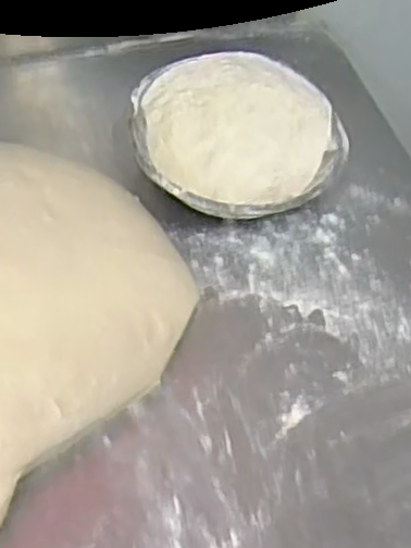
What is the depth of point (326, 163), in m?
0.621
